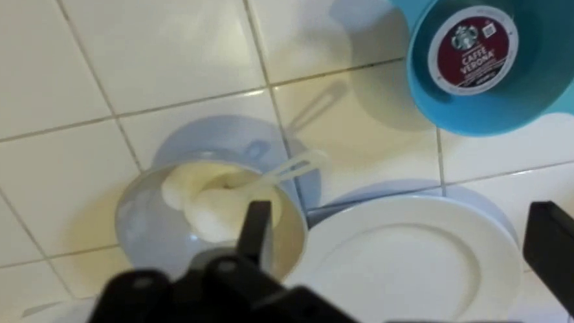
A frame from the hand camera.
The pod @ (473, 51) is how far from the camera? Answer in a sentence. That's 0.263 m.
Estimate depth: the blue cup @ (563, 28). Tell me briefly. Approximately 0.253 m.
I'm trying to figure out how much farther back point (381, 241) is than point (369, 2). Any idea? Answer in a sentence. That's about 0.090 m.
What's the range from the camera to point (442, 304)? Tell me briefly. About 0.426 m.
